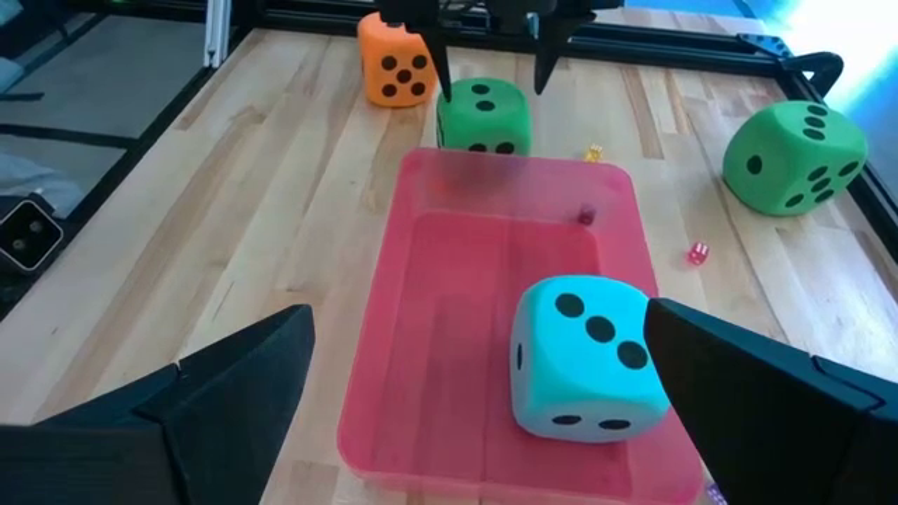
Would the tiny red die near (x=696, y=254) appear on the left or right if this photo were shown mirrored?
left
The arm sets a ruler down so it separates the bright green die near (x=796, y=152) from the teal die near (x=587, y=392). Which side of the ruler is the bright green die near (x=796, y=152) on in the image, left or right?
right
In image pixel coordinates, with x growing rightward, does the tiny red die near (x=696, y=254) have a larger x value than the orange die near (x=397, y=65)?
yes
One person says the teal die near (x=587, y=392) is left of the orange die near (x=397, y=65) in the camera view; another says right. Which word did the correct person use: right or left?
right
